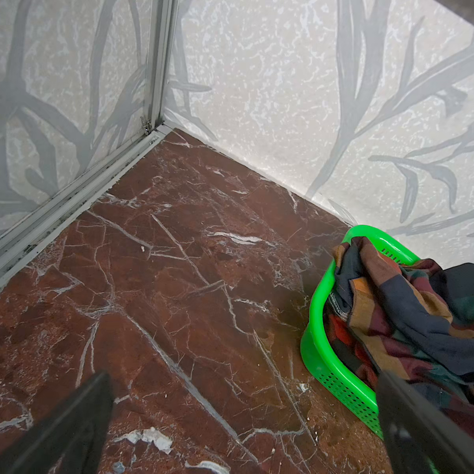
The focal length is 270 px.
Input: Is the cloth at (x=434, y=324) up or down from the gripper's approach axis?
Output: Down
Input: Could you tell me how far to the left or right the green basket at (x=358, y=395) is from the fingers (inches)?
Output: 4.6 inches right
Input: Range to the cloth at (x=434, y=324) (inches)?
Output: Roughly 11.3 inches
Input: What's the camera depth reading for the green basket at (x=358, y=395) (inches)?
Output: Roughly 10.5 inches
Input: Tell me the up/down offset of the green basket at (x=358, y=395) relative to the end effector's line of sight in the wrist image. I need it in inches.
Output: 6.5 inches down
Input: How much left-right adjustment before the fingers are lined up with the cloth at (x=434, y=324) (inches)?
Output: 8.2 inches right
